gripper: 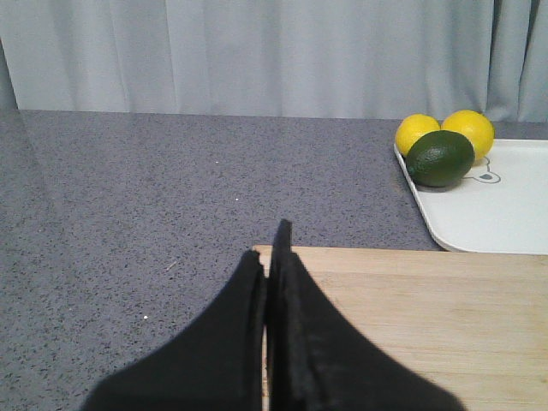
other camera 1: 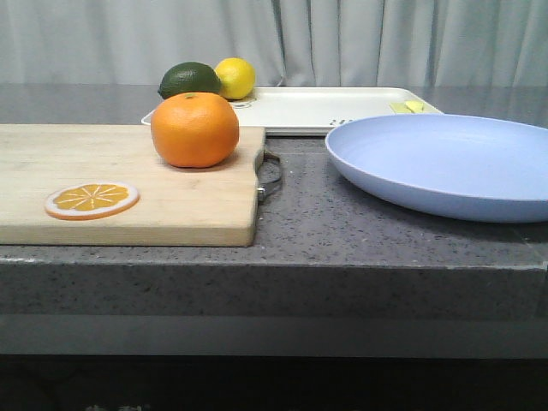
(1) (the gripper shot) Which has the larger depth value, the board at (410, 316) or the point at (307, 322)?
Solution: The board at (410, 316)
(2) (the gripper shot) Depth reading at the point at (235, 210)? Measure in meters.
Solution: 0.485 meters
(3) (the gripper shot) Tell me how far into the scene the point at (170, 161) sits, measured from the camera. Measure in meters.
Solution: 0.598 meters
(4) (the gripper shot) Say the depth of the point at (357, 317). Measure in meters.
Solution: 0.324 meters
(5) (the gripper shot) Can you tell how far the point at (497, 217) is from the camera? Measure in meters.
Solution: 0.468 meters
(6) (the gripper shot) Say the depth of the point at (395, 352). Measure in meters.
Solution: 0.297 meters
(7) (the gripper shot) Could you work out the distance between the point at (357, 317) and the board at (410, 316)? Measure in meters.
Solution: 0.041 meters
